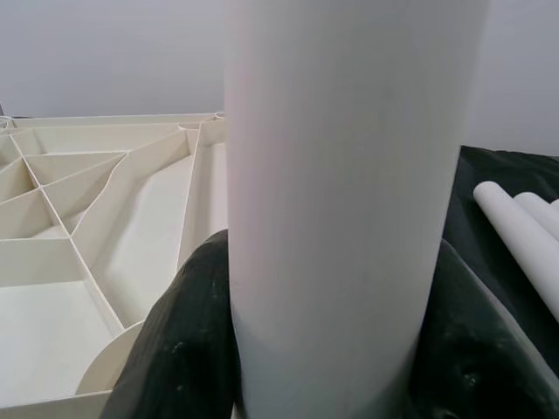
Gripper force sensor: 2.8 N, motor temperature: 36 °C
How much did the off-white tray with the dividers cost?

I can't tell its price from a photo.

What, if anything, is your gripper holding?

A white cylinder

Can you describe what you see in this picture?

A white cylinder stands upright close to the camera between two dark, shiny gripper fingers, with an off-white divided tray on the left and more white cylinders lying on a black surface on the right.

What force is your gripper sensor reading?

2.8 N

the depth at the point @ <350, 201>, in m?

0.051 m

